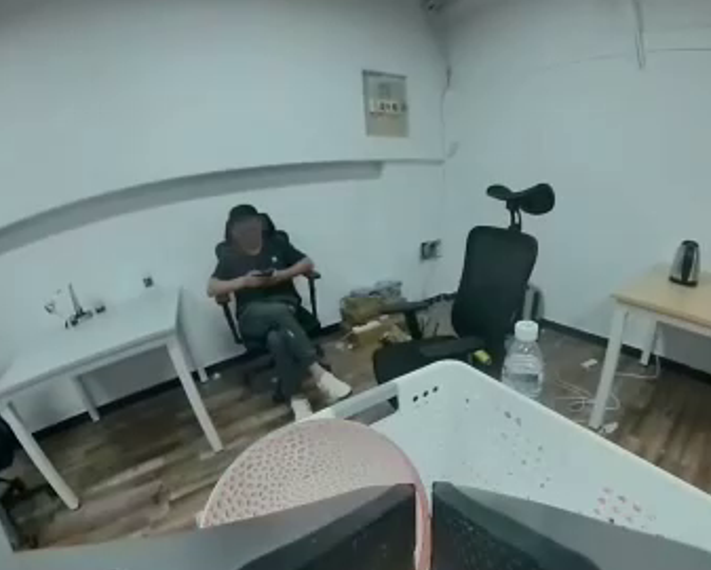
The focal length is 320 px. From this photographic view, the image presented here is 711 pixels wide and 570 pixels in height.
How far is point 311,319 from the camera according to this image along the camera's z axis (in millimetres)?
2206

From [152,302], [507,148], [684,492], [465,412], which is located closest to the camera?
[684,492]

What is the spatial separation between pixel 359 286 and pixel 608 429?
2.258 m

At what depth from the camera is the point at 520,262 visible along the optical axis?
1.093 m

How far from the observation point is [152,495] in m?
1.331

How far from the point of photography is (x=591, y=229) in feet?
6.251

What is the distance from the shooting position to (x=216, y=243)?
2.334m

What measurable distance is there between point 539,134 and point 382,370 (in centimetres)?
216.3

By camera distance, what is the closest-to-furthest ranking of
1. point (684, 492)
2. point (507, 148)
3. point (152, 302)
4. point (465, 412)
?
point (684, 492) → point (465, 412) → point (152, 302) → point (507, 148)

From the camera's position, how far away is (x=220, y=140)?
7.050 ft

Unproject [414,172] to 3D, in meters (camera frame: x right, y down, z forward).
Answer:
(0.529, -1.078, 2.949)

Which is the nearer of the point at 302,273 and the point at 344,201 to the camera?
the point at 302,273

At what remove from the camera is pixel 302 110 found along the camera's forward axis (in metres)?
2.357

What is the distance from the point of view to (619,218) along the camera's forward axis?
5.631 feet

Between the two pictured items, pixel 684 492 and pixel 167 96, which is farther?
pixel 167 96

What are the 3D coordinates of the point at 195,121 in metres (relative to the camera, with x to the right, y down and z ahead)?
(-1.100, -1.107, 2.046)

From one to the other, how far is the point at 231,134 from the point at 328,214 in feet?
3.116

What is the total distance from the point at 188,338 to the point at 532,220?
111.68 inches

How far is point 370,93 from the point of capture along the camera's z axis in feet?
8.388

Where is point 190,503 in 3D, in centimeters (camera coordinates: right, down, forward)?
(-83.0, 98.9, 126.8)

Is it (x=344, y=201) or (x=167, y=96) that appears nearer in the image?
(x=167, y=96)

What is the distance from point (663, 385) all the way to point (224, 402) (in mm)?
2955

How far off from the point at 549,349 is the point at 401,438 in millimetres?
2191
